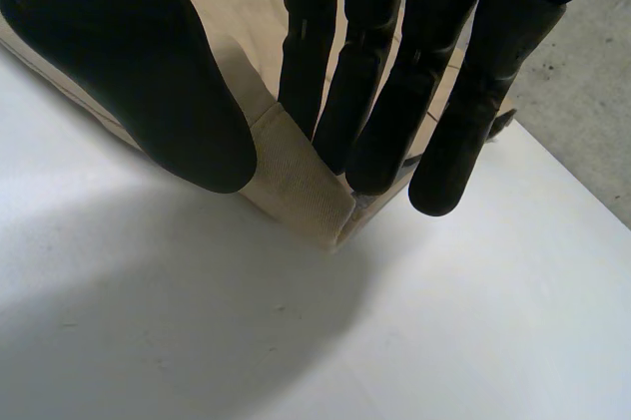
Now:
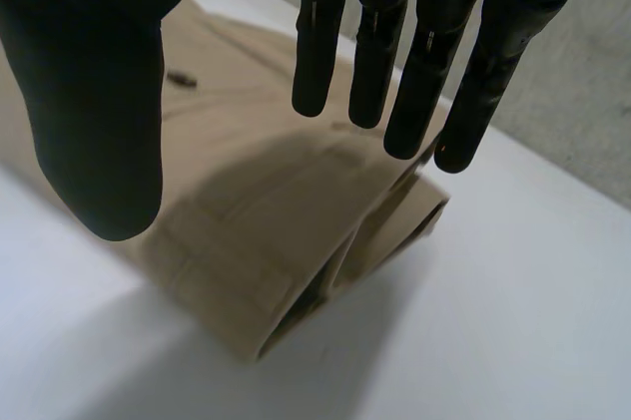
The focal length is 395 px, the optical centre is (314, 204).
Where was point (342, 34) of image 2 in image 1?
hidden
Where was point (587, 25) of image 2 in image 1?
out of view
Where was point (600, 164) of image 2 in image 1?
out of view
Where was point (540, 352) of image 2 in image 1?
[558, 375]
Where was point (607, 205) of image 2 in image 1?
out of view
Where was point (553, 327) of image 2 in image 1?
[579, 354]
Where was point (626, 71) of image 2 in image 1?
out of view
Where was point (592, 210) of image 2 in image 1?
out of view
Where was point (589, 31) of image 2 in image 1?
out of view
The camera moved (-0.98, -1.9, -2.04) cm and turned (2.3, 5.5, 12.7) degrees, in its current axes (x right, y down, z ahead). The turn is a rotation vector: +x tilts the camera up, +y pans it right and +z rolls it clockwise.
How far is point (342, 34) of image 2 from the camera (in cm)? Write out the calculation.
Match in image 1: hidden, so can't triangulate
Depth by eye: about 67.4 cm
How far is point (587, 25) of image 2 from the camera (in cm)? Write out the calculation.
Match in image 1: out of view, so can't triangulate
Depth by eye: about 50.5 cm
